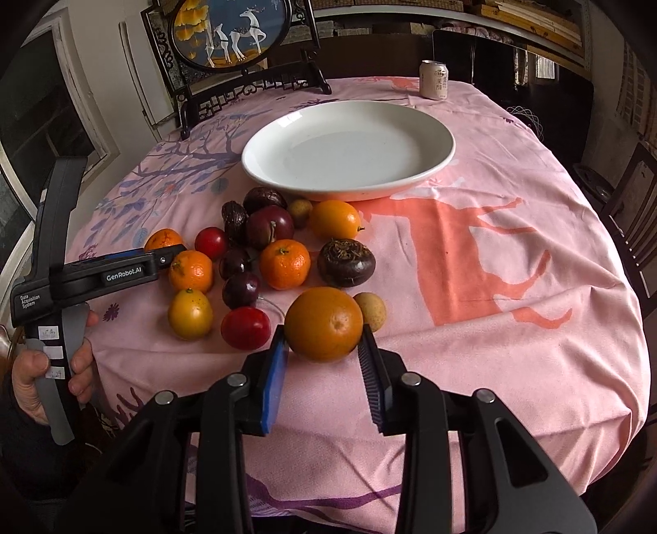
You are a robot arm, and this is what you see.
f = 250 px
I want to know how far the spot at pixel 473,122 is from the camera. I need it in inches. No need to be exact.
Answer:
13 in
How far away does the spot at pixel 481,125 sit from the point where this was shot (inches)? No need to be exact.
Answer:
12 in
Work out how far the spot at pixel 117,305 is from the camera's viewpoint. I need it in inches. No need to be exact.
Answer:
8 in
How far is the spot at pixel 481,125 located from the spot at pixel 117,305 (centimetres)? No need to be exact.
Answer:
57 cm
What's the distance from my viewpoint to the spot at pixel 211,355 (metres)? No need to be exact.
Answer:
0.13 m
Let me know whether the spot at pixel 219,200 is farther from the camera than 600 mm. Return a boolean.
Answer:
false
